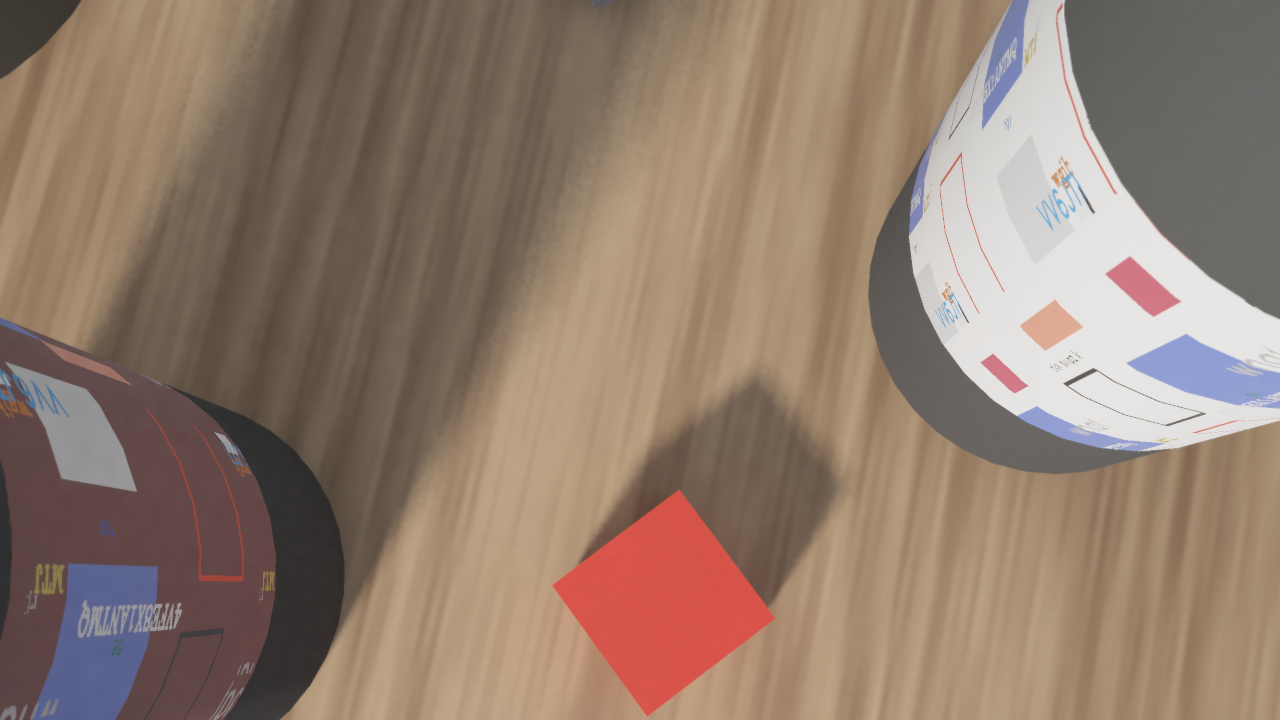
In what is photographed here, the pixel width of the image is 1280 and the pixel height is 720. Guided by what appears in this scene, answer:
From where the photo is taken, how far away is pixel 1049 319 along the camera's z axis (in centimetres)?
14.7

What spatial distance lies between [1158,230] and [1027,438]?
8.6 centimetres

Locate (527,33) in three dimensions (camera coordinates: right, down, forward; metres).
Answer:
(-0.020, -0.057, 0.238)

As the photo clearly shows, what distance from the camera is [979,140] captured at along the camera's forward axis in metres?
0.147

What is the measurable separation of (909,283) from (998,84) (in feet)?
0.186

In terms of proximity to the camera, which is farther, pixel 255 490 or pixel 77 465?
pixel 255 490

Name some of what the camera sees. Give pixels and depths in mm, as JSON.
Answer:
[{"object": "cube", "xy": [663, 602], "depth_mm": 199}]

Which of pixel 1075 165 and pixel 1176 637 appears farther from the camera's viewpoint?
pixel 1176 637

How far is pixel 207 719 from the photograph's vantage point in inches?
6.80

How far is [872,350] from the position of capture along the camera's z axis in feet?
0.747

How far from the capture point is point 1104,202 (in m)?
0.118

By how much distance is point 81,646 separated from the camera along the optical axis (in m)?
0.124

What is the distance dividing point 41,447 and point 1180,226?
0.099 m

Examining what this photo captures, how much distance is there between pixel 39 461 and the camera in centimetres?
11.9

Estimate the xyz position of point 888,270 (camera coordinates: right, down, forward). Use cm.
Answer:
(3.8, -1.4, 20.8)

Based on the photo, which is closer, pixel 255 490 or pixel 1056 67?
pixel 1056 67

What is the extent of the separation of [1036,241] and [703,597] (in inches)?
3.28

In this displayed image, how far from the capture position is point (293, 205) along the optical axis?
234mm
